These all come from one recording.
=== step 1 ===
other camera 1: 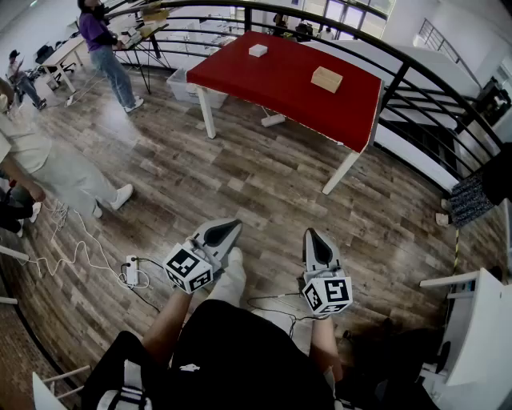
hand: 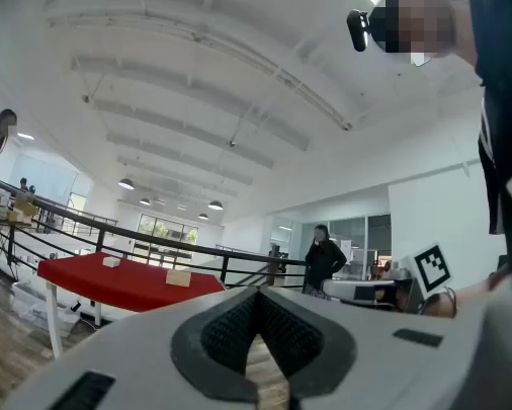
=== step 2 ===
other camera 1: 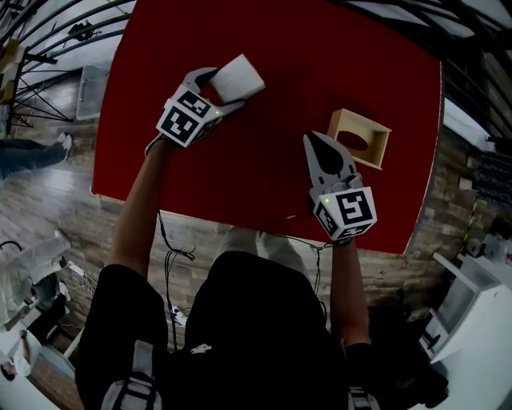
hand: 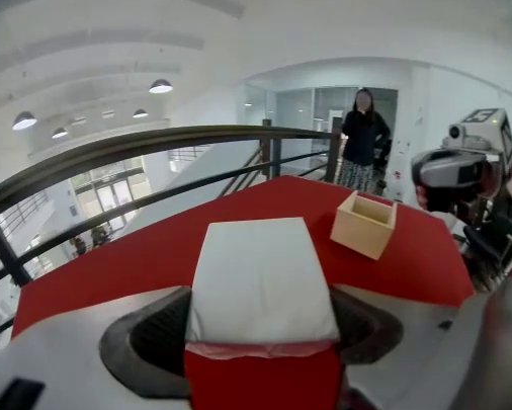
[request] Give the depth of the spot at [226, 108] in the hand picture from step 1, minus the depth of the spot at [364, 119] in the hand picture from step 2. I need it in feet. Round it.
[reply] 5
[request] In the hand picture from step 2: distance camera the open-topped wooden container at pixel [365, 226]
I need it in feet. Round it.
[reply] 1
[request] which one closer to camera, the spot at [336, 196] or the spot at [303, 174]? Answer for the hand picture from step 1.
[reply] spot at [336, 196]
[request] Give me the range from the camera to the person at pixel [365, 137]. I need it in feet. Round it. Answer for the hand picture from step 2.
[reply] 5
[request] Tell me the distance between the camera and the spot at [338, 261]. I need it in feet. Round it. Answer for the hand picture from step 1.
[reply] 6
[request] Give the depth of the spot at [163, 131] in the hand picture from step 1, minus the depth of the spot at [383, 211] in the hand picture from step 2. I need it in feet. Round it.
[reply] 12
